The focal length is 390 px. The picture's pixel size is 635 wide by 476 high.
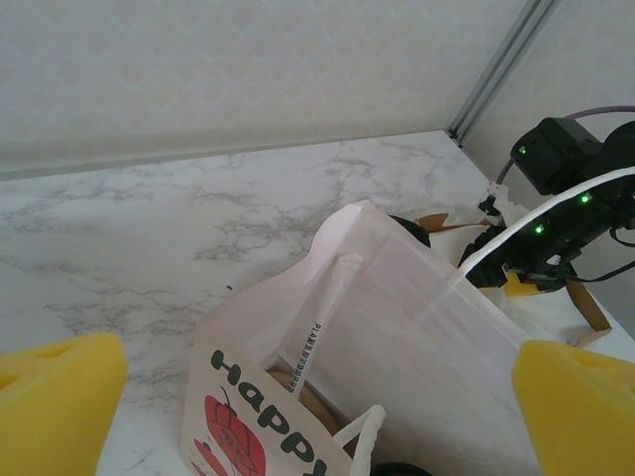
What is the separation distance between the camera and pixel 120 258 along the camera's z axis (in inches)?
17.19

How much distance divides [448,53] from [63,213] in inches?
24.81

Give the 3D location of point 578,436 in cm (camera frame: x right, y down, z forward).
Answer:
(4.9, 3.8, 7.2)

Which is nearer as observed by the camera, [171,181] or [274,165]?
[171,181]

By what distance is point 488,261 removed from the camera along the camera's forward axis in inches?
17.78

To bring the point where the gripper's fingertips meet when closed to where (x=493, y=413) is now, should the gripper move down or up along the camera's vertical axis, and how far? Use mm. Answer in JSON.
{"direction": "down", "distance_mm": 70}

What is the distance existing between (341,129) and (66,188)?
0.437 m

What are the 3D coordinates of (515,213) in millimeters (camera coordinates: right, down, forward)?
(252, -29, 489)

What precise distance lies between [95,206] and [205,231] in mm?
134

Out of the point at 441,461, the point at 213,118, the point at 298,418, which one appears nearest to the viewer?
the point at 298,418

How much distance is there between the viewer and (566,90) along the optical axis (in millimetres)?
650

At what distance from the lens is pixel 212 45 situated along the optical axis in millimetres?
467

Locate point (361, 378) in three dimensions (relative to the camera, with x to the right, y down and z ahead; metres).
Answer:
(0.034, 0.107, 0.291)

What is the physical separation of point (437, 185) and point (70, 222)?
549mm

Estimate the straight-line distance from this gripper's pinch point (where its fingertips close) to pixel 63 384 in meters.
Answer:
0.054

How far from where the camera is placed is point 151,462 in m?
0.329

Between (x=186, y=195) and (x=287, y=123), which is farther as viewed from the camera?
(x=287, y=123)

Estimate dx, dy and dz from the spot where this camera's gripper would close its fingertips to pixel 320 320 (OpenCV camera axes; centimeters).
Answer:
(0.2, 2.9, 17.4)

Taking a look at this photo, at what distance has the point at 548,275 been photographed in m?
0.438

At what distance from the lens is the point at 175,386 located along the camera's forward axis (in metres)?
0.370

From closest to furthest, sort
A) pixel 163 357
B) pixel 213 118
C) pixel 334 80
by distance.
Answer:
pixel 163 357 → pixel 213 118 → pixel 334 80

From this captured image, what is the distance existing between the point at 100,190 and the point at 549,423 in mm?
525

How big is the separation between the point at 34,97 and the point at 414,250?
45.8 cm

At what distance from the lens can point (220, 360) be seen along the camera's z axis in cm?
14.8

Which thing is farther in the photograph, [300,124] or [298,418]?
[300,124]

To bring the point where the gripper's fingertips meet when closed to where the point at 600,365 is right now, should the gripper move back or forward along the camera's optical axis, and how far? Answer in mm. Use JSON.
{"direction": "back", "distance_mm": 19}

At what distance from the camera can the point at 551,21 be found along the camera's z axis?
2.119ft
